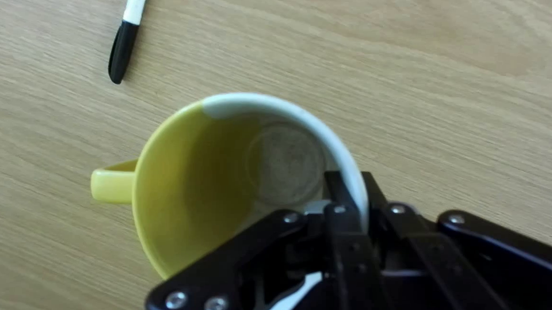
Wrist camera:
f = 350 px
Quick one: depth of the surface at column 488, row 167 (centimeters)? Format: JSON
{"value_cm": 29.3}

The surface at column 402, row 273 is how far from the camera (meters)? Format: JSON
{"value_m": 0.096}

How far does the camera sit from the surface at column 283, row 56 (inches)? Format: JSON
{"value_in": 11.4}

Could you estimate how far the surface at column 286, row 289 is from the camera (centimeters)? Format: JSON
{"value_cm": 11.9}

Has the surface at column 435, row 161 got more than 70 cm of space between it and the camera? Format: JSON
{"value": false}

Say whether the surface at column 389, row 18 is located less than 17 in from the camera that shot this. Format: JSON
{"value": true}

